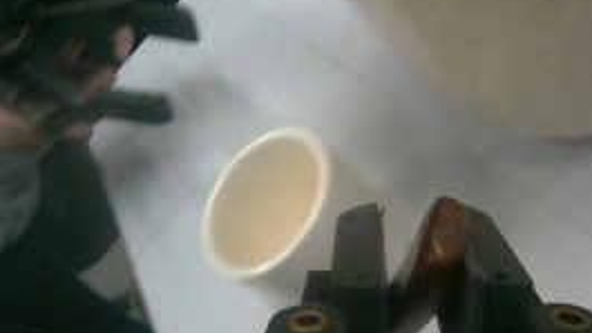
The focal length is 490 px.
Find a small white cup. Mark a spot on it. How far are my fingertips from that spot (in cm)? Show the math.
Where the fingertips would meet: at (403, 244), depth ~ 11.2 cm
Small white cup: at (284, 188), depth ~ 21.9 cm
Ahead = object depth - fingertip depth = 21.9 - 11.2 = 10.7 cm
Right of the fingertips ~ -4.5 cm
Down from the fingertips ~ -1.9 cm
Total distance = sqrt(ahead**2 + right**2 + down**2) = sqrt(10.7**2 + (-4.5)**2 + (-1.9)**2) = 11.8 cm
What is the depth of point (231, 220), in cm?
20.6
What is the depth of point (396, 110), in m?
0.27
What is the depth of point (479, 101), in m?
0.17
